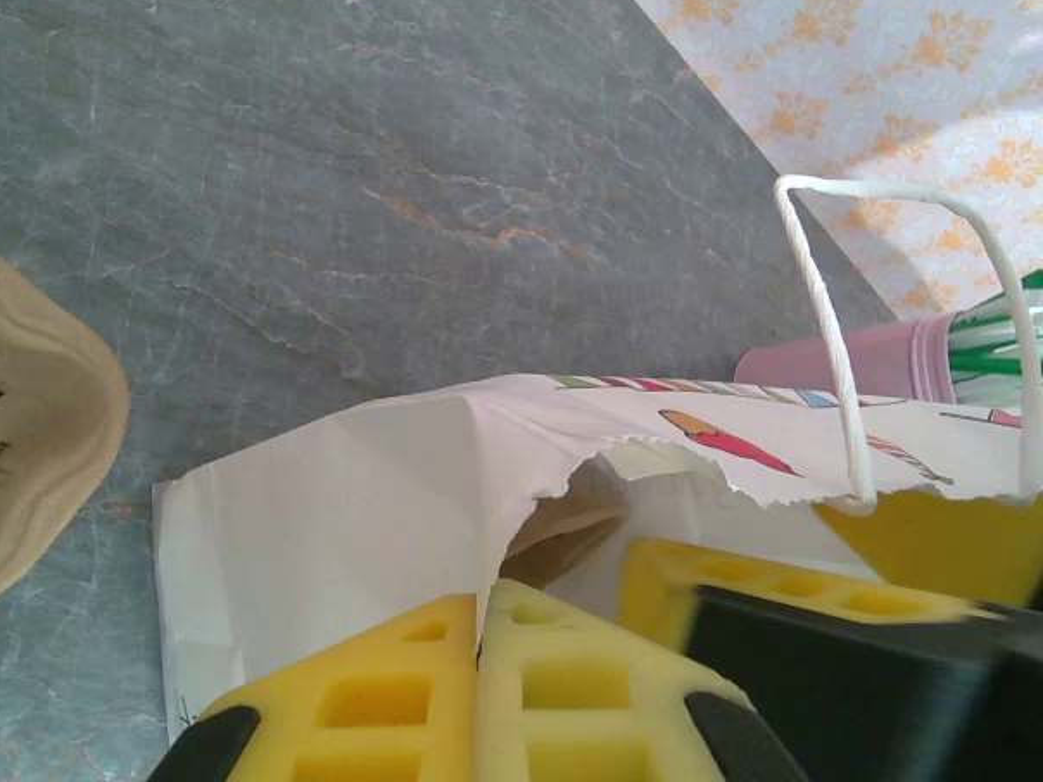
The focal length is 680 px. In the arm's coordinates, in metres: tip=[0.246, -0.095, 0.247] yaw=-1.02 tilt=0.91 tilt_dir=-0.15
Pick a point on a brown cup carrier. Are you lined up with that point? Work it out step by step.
Brown cup carrier: at (31, 385)
Where the gripper would land if lowered straight down: (125, 546)
Offset right in the picture: about -0.042 m
Offset up in the picture: about 0.058 m
Picture right, in the arm's axes = (cos(yaw), sin(yaw)) = (cos(-1.02), sin(-1.02)) = (0.523, -0.852)
Picture up, in the arm's axes = (-sin(yaw), cos(yaw)) = (0.852, 0.523)
Move = offset right * picture right + offset up * picture up = -0.042 * (0.523, -0.852) + 0.058 * (0.852, 0.523) = (0.027, 0.066) m
Target = tip + move = (0.246, -0.095) + (0.027, 0.066) = (0.273, -0.029) m
Distance to move = sqrt(0.027^2 + 0.066^2) = 0.071 m
Lined up (within 0.02 m)? 0.071 >= 0.02, so no
